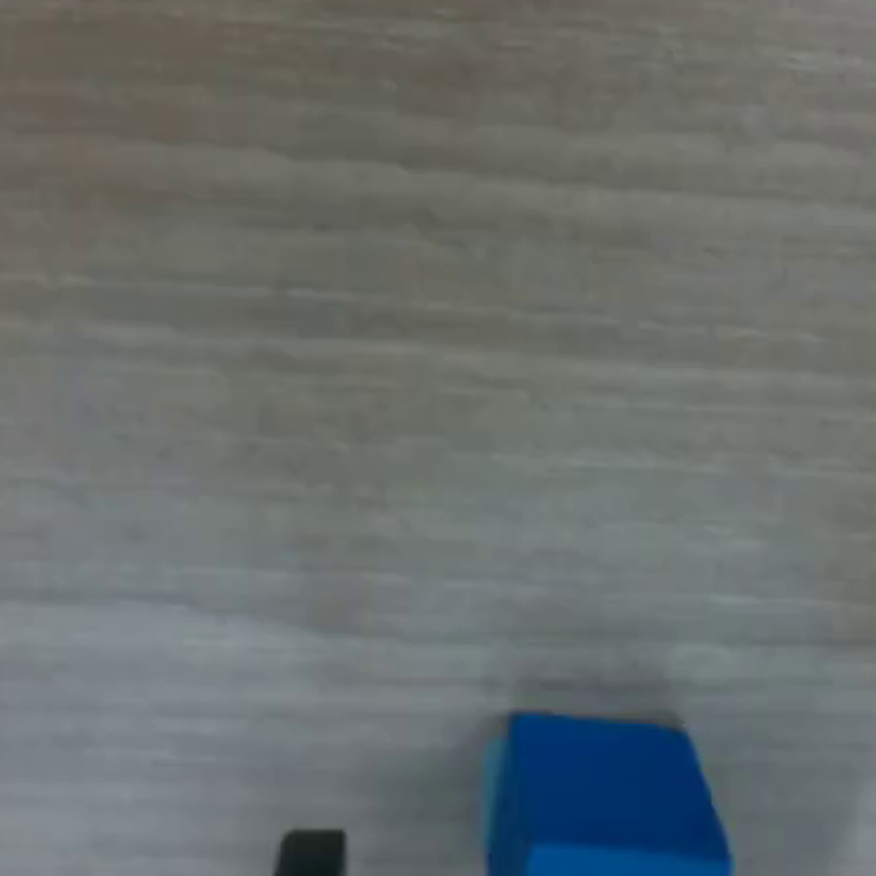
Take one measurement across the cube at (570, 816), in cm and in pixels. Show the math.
True size ~ 3.1 cm
Endpoints: (490, 816), (716, 816)
Size in pixels = 716 - 490 = 226 px
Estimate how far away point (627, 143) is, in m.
0.140
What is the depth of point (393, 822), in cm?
17.7
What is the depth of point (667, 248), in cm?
14.5
